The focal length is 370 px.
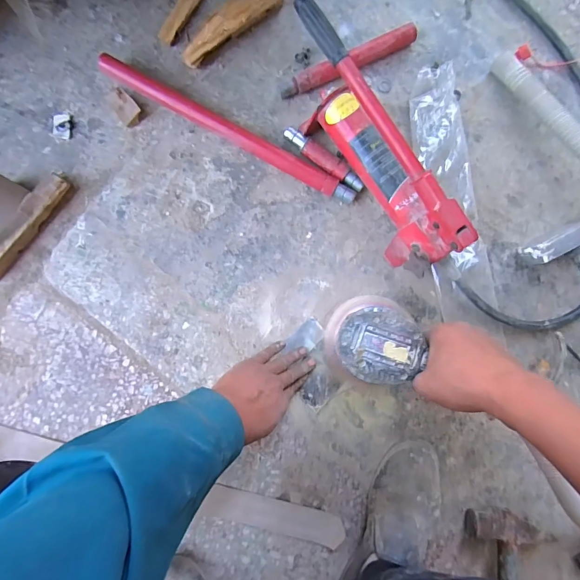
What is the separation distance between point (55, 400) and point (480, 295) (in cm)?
68.9

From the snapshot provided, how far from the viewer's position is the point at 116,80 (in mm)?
599

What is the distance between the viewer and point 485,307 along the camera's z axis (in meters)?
0.577

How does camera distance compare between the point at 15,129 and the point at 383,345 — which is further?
the point at 15,129

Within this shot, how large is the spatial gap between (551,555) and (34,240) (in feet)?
3.201

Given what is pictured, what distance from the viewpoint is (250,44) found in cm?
61.2

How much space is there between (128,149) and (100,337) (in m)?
0.306

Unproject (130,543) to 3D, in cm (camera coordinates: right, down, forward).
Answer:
(-10.2, 16.4, 23.7)

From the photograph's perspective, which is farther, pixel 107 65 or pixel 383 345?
pixel 107 65

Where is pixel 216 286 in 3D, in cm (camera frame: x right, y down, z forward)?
(-11.8, -0.6, 58.8)

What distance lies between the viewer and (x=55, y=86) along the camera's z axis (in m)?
0.606

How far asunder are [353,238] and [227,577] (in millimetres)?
563

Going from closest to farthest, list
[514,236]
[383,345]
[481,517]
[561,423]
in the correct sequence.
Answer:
[561,423]
[383,345]
[481,517]
[514,236]

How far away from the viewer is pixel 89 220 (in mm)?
589

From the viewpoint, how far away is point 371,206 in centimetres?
60.2

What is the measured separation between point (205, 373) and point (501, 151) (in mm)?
613

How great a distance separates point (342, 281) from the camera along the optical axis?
1.960 feet

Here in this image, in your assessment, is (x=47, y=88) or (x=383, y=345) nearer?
(x=383, y=345)

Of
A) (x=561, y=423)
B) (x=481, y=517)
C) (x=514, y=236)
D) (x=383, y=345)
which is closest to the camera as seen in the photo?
(x=561, y=423)

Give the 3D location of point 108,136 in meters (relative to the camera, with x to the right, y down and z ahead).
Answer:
(-0.296, -0.252, 0.603)

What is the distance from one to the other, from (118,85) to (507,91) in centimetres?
64.6

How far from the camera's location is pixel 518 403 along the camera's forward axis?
0.336 metres

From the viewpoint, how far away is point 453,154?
2.000 ft
